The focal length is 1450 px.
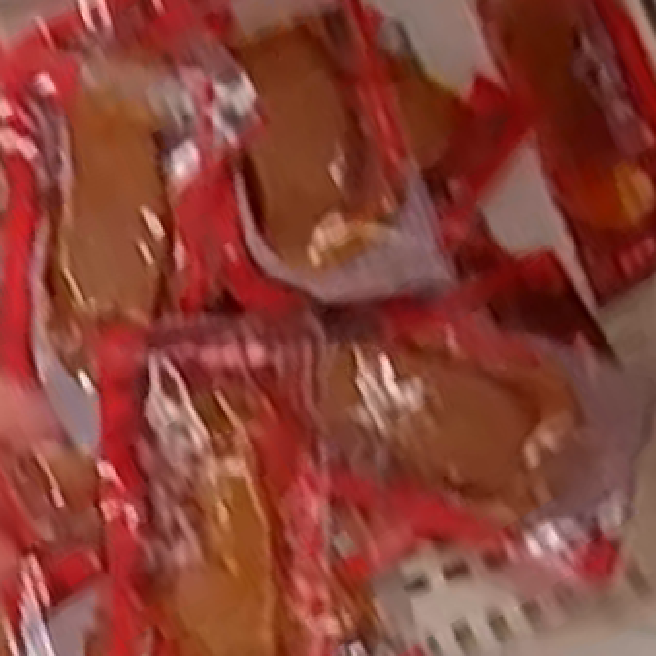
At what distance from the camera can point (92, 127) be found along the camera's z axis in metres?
0.42

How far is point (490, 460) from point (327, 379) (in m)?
0.06

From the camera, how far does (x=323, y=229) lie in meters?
0.44

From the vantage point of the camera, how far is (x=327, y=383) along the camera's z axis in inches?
16.59

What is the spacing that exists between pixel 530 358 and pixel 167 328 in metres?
0.11

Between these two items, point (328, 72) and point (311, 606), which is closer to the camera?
point (311, 606)

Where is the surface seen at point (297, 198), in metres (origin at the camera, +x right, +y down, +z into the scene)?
(-0.009, -0.039, 0.452)

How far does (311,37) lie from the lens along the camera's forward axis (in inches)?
18.31

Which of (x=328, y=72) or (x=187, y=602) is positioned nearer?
(x=187, y=602)

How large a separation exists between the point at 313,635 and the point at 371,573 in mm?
29

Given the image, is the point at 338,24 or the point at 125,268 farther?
the point at 338,24

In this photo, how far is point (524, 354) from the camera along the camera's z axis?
44.6cm

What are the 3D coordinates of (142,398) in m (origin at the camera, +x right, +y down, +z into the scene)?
(-0.053, 0.020, 0.417)

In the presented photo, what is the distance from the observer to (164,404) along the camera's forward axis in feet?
1.37

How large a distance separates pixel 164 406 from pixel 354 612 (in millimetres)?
84

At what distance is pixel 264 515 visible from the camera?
41.8 cm

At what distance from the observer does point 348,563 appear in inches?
16.78

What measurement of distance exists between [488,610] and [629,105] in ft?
0.51

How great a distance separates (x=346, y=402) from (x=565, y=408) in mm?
69

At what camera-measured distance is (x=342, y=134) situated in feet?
1.50

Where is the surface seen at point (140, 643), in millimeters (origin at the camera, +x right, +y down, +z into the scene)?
(-53, 90, 406)
